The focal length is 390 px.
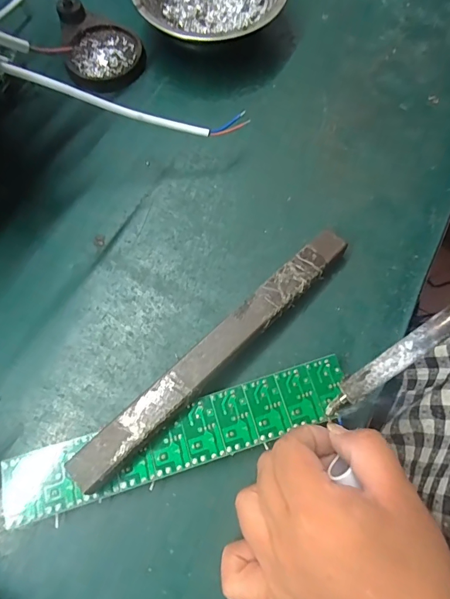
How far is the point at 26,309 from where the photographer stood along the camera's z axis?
0.27 meters

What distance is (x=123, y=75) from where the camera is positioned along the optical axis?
0.33 metres

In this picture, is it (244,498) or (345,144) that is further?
(345,144)

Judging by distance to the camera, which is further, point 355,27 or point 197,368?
point 355,27

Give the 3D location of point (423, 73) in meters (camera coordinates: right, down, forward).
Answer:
(0.172, -0.195, 0.331)

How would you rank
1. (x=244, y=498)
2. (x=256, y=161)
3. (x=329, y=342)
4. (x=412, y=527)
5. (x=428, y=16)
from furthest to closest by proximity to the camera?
(x=428, y=16) > (x=256, y=161) > (x=329, y=342) > (x=244, y=498) > (x=412, y=527)

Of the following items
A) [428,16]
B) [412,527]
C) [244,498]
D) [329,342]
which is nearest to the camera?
[412,527]

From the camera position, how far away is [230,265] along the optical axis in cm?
28.4

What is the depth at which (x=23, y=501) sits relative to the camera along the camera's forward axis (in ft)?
0.73

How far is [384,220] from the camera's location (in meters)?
0.29

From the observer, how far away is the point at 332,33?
347 mm

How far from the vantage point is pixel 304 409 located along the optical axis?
23.8cm

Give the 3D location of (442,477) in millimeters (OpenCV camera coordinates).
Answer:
(117, 96, 212)

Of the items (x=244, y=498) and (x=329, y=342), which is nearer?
(x=244, y=498)

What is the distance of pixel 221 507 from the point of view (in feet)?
0.78

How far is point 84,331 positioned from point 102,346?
16 millimetres

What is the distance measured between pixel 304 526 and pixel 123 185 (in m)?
0.26

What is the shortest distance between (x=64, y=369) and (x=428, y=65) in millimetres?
384

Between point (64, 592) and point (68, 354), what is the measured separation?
0.434ft

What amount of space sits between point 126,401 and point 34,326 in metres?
0.08

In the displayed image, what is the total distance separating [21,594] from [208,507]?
0.11m

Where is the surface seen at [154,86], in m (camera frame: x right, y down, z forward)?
(-0.060, -0.183, 0.336)

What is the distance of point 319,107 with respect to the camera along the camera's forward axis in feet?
1.08
